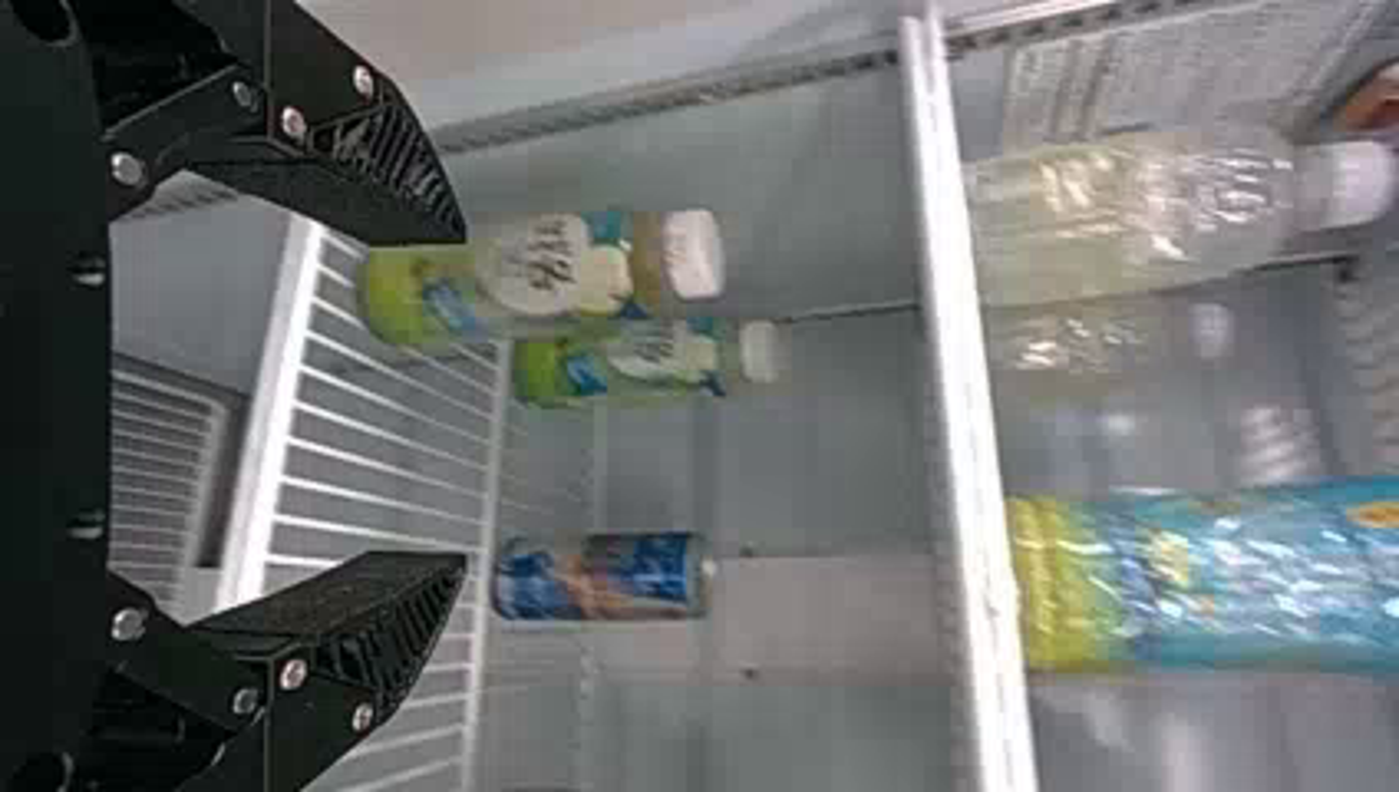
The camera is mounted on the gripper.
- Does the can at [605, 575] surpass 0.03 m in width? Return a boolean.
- True
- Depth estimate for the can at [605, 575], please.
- 41.9 cm.
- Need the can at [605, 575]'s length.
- 13.5 cm.
